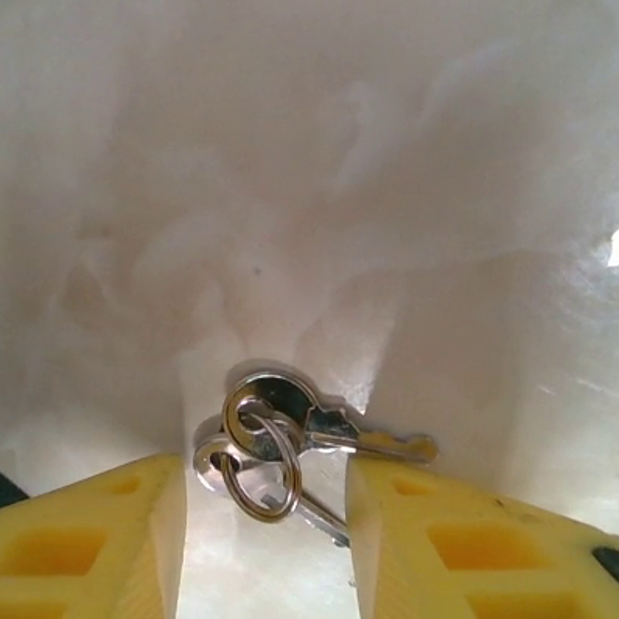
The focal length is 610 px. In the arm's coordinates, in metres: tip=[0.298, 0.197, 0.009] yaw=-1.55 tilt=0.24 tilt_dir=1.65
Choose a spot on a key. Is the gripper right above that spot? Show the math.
Key: at (272, 389)
Going straight down, the gripper lands at: (270, 479)
Offset right in the picture ≈ 0.000 m
Offset up in the picture ≈ 0.017 m
Picture right, in the arm's axes = (cos(yaw), sin(yaw)) = (cos(-1.55), sin(-1.55)) = (0.021, -1.000)
Picture up, in the arm's axes = (-sin(yaw), cos(yaw)) = (1.000, 0.021)
Move = offset right * picture right + offset up * picture up = 0.000 * (0.021, -1.000) + 0.017 * (1.000, 0.021) = (0.017, 0.000) m
Target = tip + move = (0.298, 0.197) + (0.017, 0.000) = (0.315, 0.197) m
Length of the move = sqrt(0.017^2 + 0.000^2) = 0.017 m
Lined up (within 0.02 m)? 0.017 < 0.02, so yes
